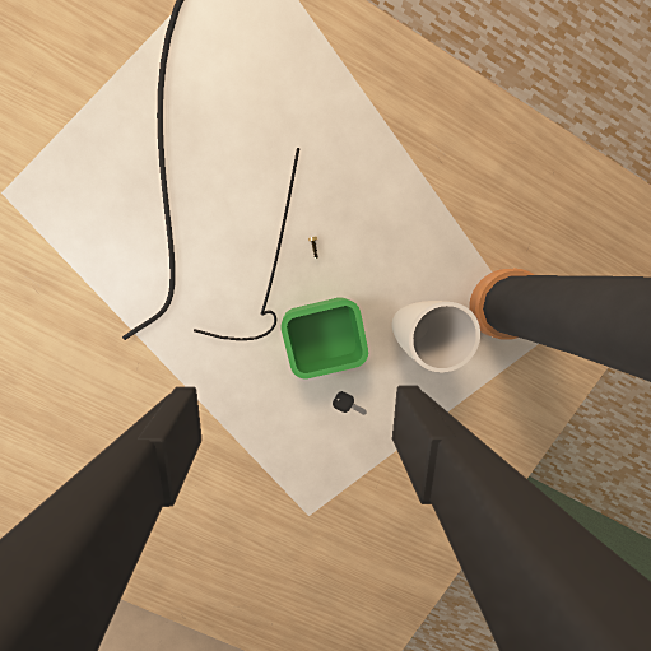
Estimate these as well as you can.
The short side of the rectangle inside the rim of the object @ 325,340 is 6.9 cm.
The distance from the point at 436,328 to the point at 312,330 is 15.7 cm.
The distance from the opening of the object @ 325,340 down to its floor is 4.9 cm.
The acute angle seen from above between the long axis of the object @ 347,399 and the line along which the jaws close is 27°.
